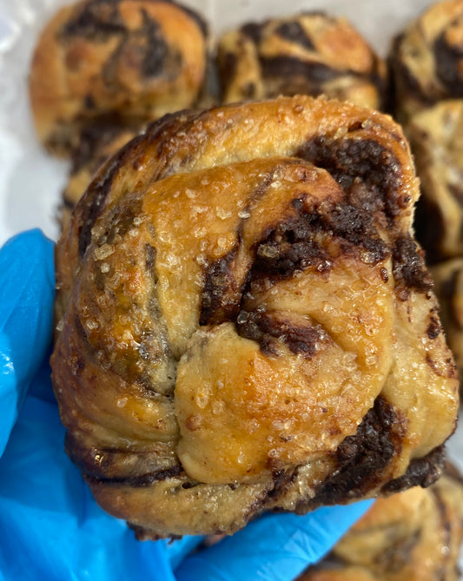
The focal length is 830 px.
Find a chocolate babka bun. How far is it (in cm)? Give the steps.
Pixel: (249, 319)
Endpoints: (201, 531), (301, 96)
Size in pixels = √((301 − 201)² + (531 − 96)²) = 446 px
Physical size ≈ 9.5 cm
Depth = focal length × physical size / size in pixels = 830 × 9.5 / 446 = 17.7 cm
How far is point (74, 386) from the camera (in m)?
0.182
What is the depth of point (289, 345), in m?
0.171
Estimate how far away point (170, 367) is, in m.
0.177
